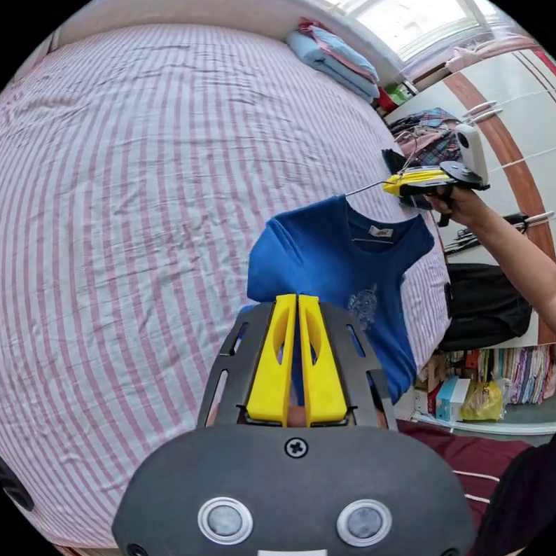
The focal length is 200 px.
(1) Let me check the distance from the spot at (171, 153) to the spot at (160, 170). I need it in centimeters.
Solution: A string stretched from the spot at (171, 153) to the spot at (160, 170) would measure 7.8 cm.
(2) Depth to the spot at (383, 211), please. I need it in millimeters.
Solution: Seen from the camera, the spot at (383, 211) lies at a depth of 955 mm.
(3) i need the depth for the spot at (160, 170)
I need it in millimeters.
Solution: The camera sees the spot at (160, 170) at a depth of 465 mm.
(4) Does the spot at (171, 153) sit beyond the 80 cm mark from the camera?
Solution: no
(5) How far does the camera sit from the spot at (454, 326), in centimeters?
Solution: The depth of the spot at (454, 326) is 172.0 cm.
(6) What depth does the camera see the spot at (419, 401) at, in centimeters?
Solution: The spot at (419, 401) is at a depth of 216.6 cm.
